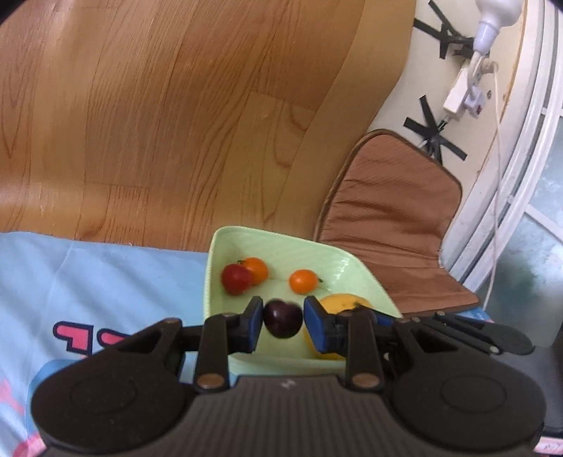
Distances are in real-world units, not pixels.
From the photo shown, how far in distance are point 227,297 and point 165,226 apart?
13.8cm

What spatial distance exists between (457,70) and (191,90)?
0.465 metres

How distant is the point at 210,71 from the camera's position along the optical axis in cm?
23.0

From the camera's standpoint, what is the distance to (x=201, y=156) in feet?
0.972

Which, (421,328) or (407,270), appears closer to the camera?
(421,328)

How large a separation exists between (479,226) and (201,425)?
29.43 inches

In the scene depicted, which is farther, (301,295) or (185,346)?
(301,295)

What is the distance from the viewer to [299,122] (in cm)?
30.9

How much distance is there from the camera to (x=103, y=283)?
0.202 m

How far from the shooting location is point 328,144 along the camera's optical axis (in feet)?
1.143

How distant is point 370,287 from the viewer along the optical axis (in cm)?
27.7

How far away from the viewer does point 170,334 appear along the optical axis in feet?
0.275

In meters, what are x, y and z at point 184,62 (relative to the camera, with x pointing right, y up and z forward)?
(-0.109, 0.189, 0.214)

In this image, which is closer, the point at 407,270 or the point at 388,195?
the point at 388,195

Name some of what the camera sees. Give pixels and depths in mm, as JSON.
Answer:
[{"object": "yellow fruit", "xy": [343, 302], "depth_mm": 209}, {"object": "brown cushion", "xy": [391, 218], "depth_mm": 452}, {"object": "pale green basket", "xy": [211, 267], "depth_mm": 207}, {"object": "red tomato", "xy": [235, 278], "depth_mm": 250}, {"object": "blue cartoon cloth", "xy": [88, 281], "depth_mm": 193}, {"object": "wood-grain panel", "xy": [176, 123], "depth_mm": 257}]

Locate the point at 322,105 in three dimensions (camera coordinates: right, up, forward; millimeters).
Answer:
(44, 173, 300)

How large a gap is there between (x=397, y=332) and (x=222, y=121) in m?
0.281

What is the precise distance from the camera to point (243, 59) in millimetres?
232
